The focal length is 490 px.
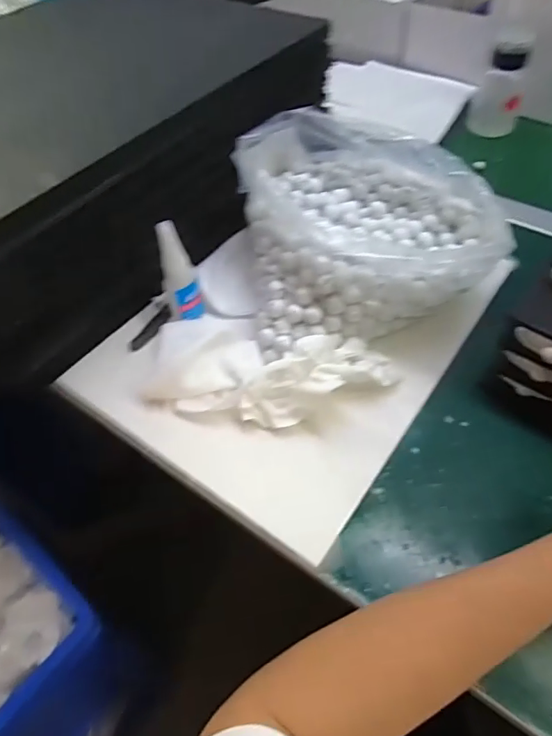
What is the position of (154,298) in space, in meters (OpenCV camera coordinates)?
(-0.125, -0.071, 0.506)

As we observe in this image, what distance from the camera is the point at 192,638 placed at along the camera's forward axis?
2.701 ft

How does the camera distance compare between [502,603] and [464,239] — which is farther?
[464,239]

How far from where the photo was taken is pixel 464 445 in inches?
15.62

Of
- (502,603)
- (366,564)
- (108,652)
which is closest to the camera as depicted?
(502,603)

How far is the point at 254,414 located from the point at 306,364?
0.197 ft

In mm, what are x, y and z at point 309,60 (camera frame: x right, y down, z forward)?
(37, -343, 548)

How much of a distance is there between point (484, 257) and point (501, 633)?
270 mm

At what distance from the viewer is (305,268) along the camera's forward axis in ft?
1.405

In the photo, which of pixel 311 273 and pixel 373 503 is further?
pixel 311 273

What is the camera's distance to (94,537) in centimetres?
85.2

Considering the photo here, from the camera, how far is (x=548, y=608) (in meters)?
0.261

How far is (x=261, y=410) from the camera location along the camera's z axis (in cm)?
40.8

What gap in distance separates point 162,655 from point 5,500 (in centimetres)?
36.5

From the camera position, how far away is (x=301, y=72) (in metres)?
0.545

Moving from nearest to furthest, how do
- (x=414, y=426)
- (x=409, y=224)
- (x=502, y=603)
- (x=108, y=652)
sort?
(x=502, y=603) → (x=414, y=426) → (x=409, y=224) → (x=108, y=652)

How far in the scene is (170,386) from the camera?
419 millimetres

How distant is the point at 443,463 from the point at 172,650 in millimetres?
664

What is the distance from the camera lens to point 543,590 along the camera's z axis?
263 millimetres

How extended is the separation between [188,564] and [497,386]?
0.634 meters

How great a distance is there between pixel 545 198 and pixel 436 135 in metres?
0.198

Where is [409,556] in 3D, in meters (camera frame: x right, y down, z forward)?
(0.093, 0.132, 0.342)

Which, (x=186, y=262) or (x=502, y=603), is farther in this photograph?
(x=186, y=262)
